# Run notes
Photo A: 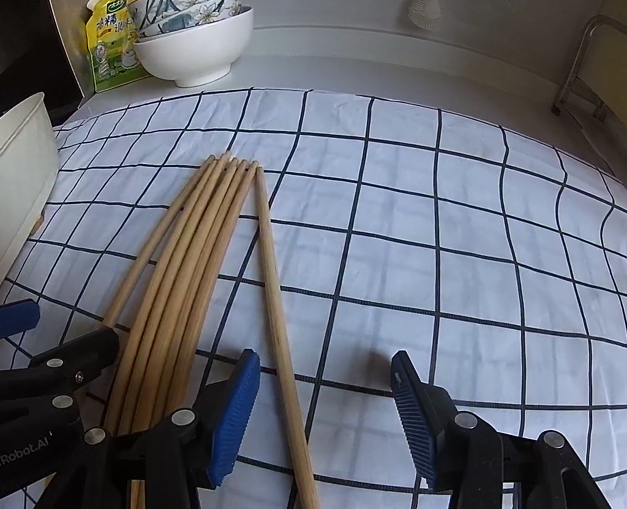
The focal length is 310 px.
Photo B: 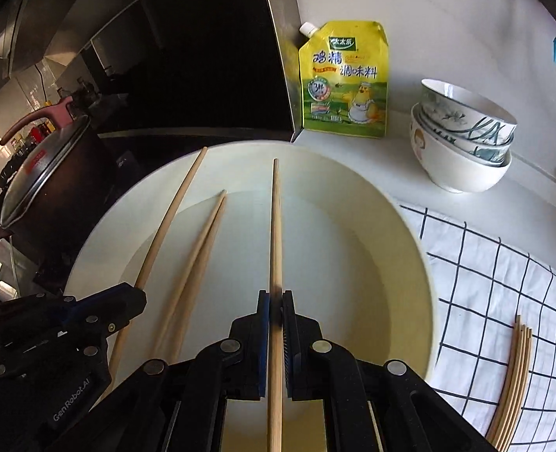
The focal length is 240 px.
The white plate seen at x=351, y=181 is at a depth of 173 mm.
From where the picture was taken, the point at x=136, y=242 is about 229 mm away.
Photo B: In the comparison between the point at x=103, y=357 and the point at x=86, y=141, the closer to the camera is the point at x=103, y=357.
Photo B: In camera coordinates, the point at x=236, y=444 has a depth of 114 mm.
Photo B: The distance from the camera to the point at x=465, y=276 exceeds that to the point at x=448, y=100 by 24 mm.
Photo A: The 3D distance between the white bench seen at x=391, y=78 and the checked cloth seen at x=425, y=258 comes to 240 mm.
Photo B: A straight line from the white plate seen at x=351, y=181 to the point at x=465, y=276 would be 146 mm long.
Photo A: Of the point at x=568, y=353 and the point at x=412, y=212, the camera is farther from the point at x=412, y=212.
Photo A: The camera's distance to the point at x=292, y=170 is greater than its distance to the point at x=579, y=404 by 93 mm.
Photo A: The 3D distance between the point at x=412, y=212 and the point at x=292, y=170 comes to 77 mm.
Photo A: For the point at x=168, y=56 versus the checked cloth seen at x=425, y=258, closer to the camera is the checked cloth seen at x=425, y=258.
